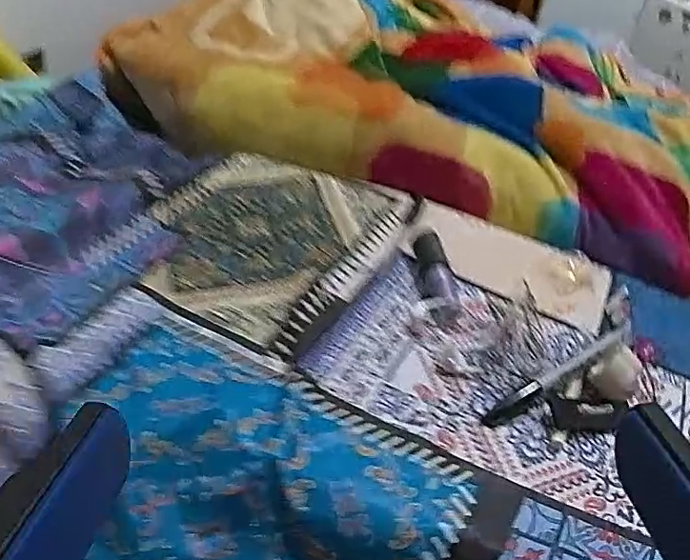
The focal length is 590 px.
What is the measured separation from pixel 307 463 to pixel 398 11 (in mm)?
805

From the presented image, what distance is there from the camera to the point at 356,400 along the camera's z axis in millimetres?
381

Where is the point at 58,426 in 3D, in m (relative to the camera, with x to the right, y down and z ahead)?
(-0.184, 0.095, 0.336)

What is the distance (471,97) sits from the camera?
68.3 cm

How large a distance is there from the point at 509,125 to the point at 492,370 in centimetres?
35.1

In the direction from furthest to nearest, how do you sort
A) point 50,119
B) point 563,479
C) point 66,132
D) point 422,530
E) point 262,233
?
point 50,119 > point 66,132 > point 262,233 > point 563,479 > point 422,530

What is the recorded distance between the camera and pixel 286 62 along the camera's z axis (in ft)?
2.248

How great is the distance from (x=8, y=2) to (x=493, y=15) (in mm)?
1118

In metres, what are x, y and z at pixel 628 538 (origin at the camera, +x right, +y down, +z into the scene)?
(0.176, 0.167, 0.313)

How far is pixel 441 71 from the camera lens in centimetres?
73.8

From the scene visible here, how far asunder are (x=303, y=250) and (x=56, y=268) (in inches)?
8.11

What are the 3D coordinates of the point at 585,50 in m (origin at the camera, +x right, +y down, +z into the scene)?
(0.462, -0.440, 0.998)

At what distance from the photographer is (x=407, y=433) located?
36.5 centimetres

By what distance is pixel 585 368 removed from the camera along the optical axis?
1.337 feet

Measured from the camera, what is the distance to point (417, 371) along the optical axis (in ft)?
1.325

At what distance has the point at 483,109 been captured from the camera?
26.33 inches

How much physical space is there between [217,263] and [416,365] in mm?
181

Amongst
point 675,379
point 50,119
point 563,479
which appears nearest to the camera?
point 563,479

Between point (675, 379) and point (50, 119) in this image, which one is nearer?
point (675, 379)

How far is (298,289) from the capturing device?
45.6 centimetres

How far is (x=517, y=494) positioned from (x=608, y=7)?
209.5 cm

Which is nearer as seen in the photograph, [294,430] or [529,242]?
[294,430]

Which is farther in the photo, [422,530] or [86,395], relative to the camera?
[86,395]
